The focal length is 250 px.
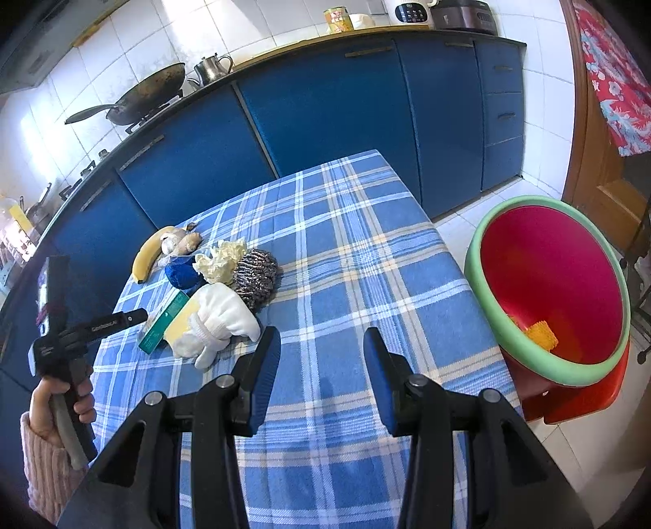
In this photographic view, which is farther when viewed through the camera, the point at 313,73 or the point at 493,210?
the point at 313,73

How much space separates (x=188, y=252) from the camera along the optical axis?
370mm

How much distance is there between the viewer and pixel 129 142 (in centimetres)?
42.2

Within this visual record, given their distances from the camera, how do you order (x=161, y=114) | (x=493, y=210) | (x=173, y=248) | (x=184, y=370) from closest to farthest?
(x=184, y=370)
(x=493, y=210)
(x=173, y=248)
(x=161, y=114)

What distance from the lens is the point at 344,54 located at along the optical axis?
0.472m

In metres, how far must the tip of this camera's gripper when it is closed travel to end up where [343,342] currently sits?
0.070

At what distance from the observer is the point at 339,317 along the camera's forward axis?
0.210 meters

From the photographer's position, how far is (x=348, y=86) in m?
0.537

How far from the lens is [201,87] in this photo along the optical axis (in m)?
0.419

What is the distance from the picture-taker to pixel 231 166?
23.04 inches

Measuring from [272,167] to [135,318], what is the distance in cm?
52.4

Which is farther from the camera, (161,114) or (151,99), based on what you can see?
(151,99)

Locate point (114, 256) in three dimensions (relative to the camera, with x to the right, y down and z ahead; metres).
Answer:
(-0.661, -0.041, 0.581)

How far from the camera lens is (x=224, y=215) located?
41.6cm

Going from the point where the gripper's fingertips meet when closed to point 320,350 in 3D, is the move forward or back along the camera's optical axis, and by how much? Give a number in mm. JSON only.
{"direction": "forward", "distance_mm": 65}

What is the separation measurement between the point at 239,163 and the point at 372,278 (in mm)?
532

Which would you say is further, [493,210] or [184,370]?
[493,210]

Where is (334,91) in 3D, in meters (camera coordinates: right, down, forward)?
(0.029, -0.470, 0.539)

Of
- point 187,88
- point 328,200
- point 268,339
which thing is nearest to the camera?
point 268,339

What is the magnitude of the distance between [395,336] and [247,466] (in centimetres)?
15.7

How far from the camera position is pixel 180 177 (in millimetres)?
547

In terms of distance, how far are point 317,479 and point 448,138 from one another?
0.987 m

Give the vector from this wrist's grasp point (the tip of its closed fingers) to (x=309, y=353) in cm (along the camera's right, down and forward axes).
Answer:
(-1.3, 3.2, 6.7)

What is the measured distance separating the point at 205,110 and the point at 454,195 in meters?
0.969

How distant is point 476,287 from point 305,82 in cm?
60.2

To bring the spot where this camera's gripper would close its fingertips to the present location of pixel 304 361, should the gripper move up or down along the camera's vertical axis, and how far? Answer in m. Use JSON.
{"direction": "down", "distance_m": 0.038}

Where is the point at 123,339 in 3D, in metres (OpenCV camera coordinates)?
(-0.317, 0.111, 0.290)
